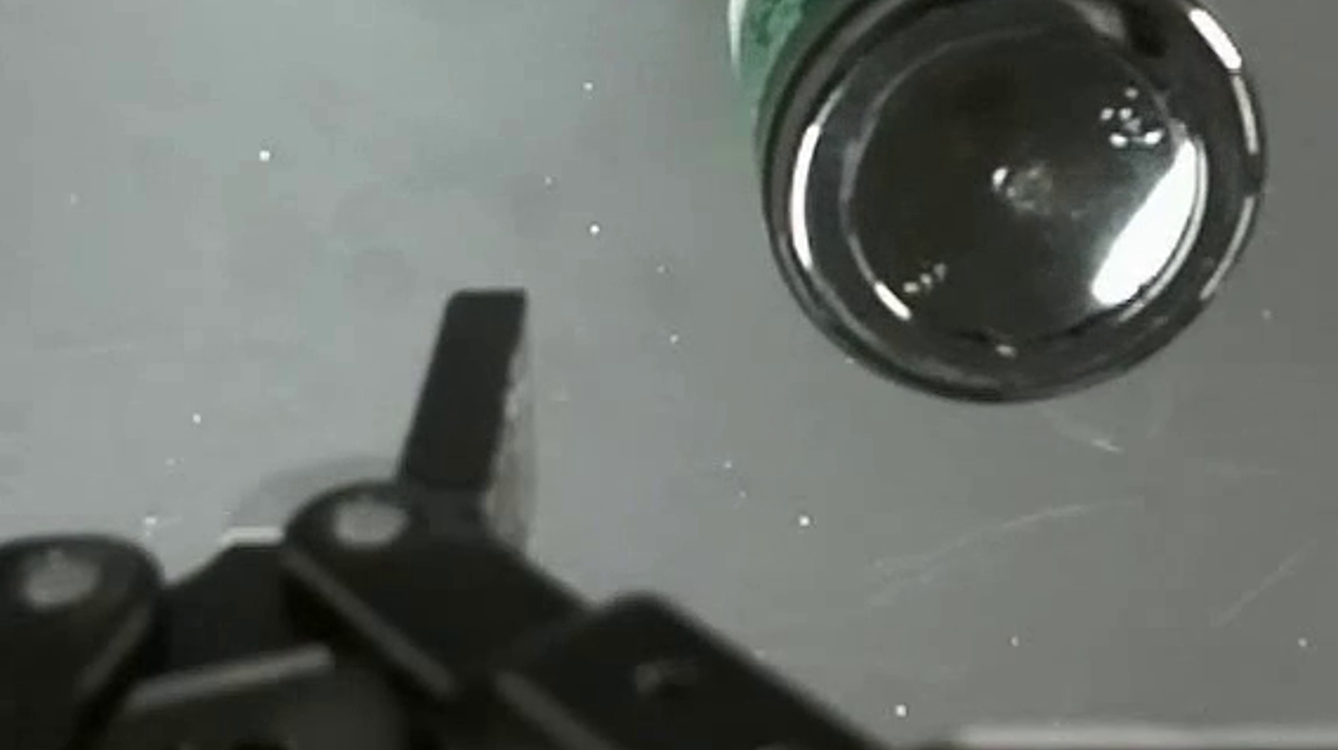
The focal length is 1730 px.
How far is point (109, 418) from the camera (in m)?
0.355
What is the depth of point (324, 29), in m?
0.325
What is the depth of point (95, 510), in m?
0.363
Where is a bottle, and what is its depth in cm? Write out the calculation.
Pixel: (1006, 116)
Endpoints: (759, 150), (1239, 51)
Size in the image = sqrt((1239 - 759)^2 + (150 - 51)^2) = 490 px
Actual size: about 6.0 cm
Distance = focal length * actual size / size in the image = 1730 * 6.0 / 490 = 21.2 cm
